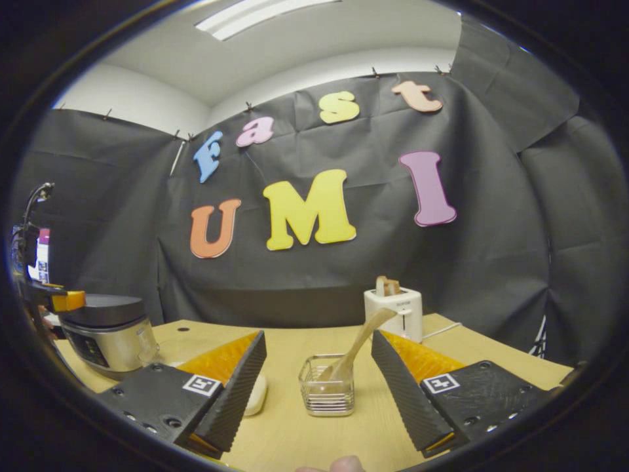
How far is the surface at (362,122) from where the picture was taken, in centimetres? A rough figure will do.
It's about 82 centimetres away.
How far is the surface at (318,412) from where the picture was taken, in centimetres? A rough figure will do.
It's about 21 centimetres away.
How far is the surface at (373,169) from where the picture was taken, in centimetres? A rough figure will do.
It's about 75 centimetres away.
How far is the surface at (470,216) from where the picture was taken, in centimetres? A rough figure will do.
It's about 60 centimetres away.
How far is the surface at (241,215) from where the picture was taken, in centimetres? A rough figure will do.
It's about 94 centimetres away.
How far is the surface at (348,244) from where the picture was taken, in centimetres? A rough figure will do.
It's about 74 centimetres away.
